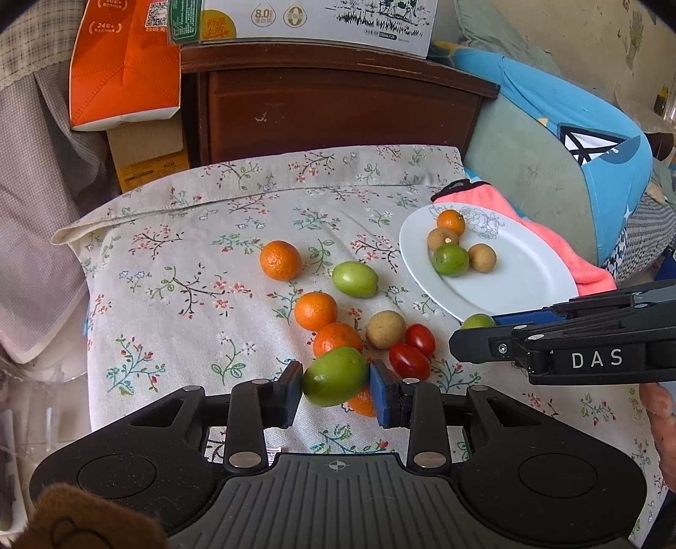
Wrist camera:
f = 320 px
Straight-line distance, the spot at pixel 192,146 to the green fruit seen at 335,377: 481 mm.
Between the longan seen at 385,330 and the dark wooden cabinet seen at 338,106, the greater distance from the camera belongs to the dark wooden cabinet.
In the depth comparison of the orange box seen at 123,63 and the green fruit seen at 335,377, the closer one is the green fruit.
